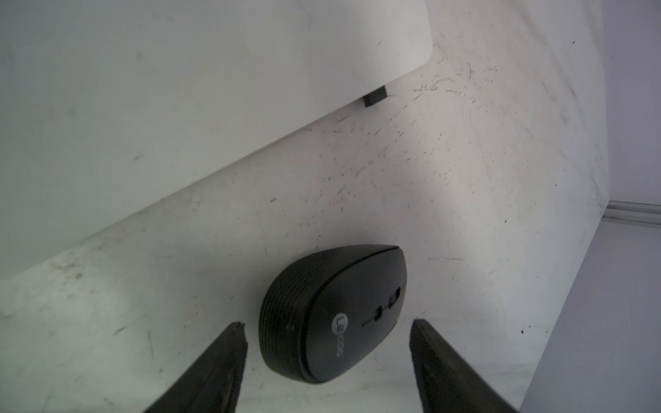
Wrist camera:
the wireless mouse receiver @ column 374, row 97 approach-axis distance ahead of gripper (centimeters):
7.7
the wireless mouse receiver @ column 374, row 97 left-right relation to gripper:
right
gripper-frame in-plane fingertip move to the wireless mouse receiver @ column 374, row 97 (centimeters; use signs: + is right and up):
[2.6, 7.9]
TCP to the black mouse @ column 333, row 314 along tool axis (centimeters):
1.0
